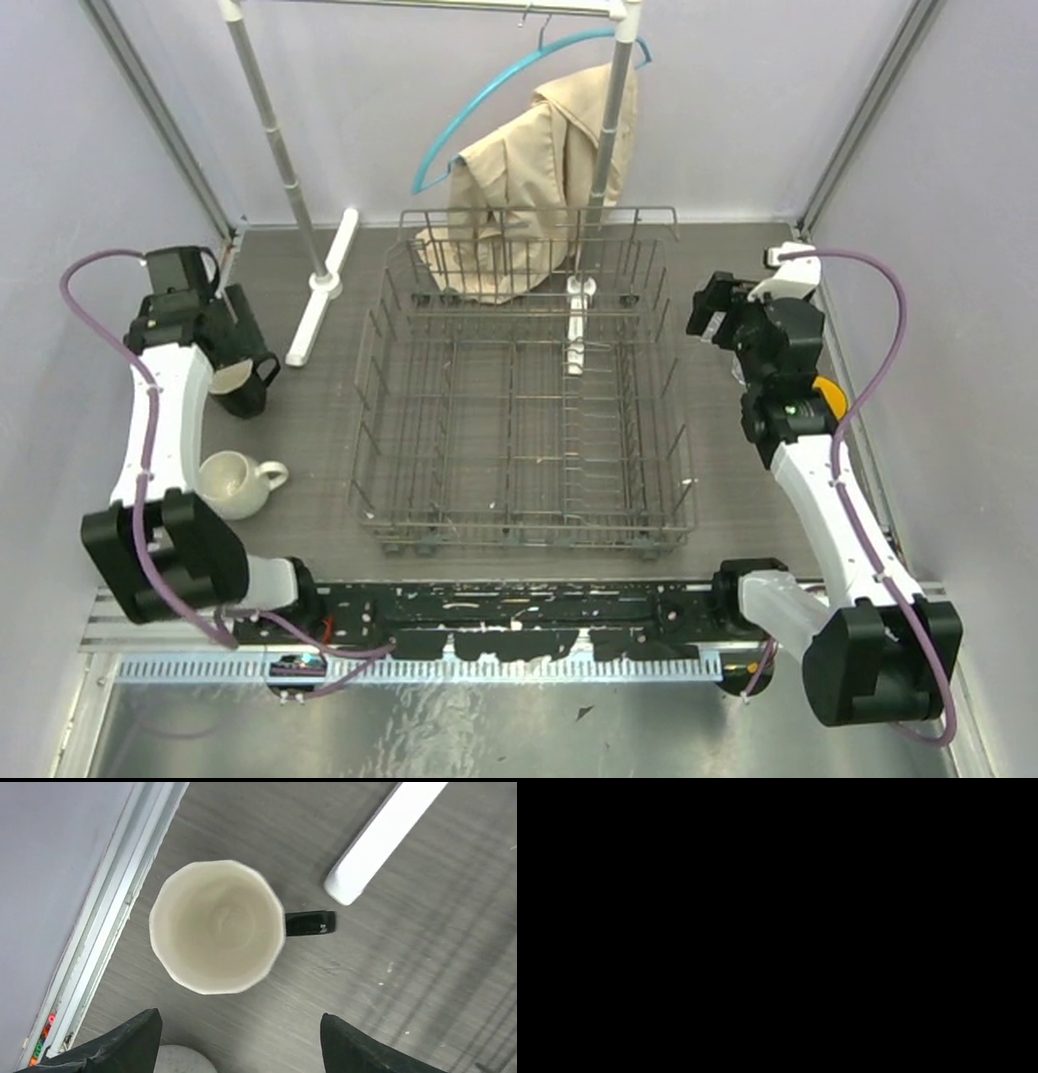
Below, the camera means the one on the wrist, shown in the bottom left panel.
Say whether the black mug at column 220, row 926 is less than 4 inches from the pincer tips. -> no
